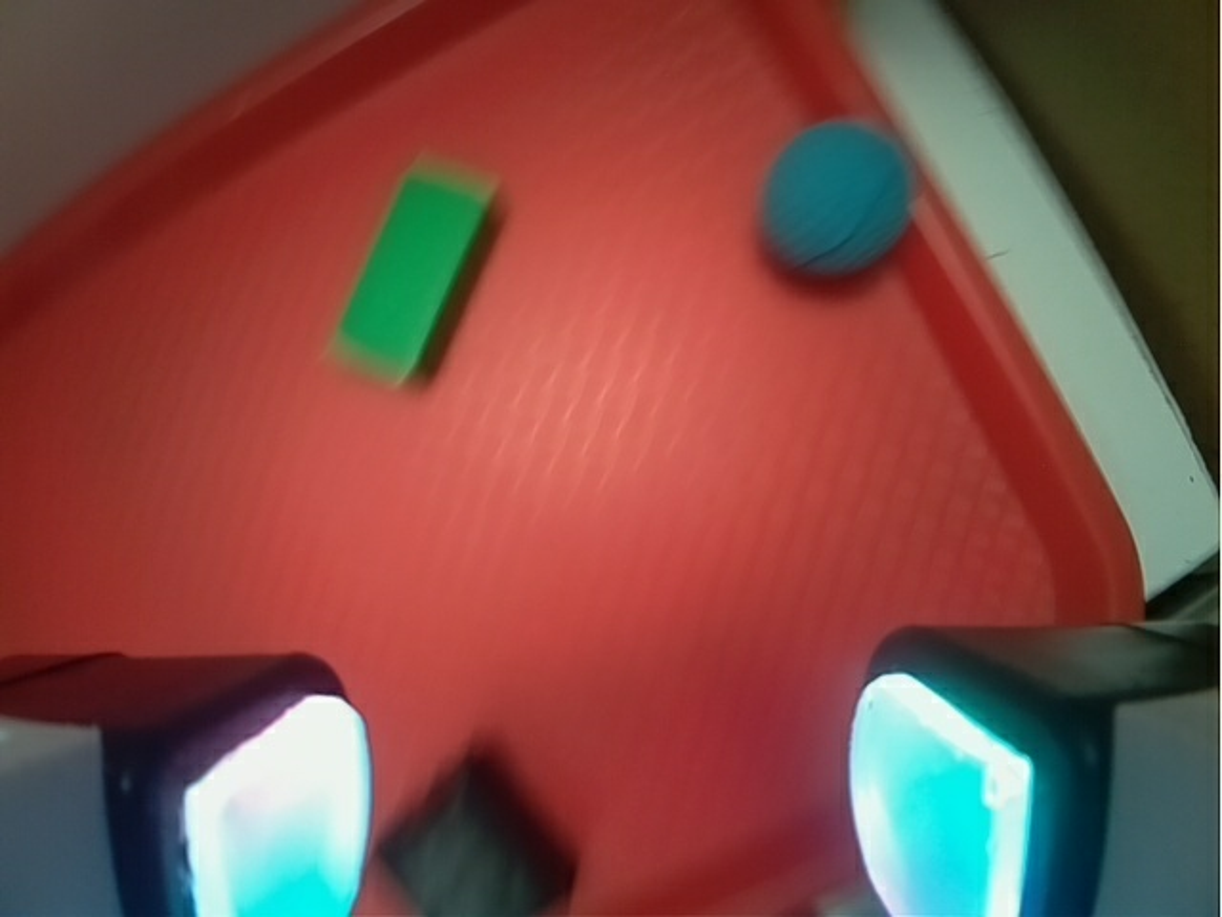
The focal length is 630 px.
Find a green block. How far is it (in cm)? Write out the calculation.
Pixel: (440, 211)
Edges: (368, 370), (458, 170)
Span in the image = sqrt((458 - 368)^2 + (370 - 170)^2) = 219 px
True span: about 7.0 cm
Depth = focal length * true span / span in the image = 630 * 7.0 / 219 = 20.1 cm
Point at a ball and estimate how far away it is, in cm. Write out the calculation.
Pixel: (837, 191)
Edges: (837, 123), (837, 274)
Span in the image = 274 - 123 = 151 px
True span: about 4.2 cm
Depth = focal length * true span / span in the image = 630 * 4.2 / 151 = 17.5 cm
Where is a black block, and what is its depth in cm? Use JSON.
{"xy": [468, 854], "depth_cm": 17.8}
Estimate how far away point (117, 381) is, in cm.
21.7
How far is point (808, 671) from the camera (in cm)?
18.9
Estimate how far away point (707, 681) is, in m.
0.192
